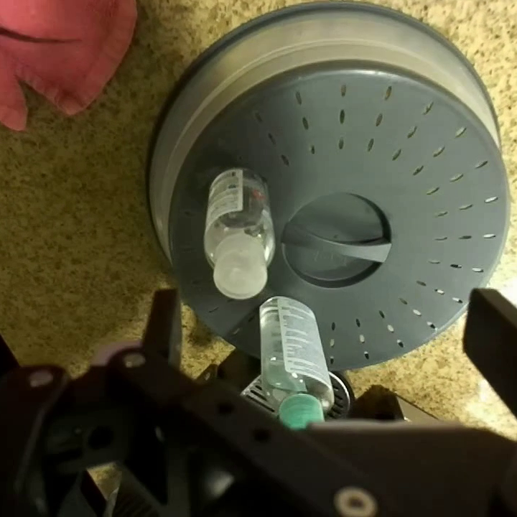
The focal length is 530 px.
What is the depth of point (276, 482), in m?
0.074
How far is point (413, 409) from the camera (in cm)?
45.8
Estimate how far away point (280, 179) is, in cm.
30.9
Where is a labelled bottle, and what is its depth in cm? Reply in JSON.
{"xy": [240, 223], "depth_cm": 24.3}
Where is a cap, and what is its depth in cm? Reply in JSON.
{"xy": [240, 270], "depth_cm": 23.0}
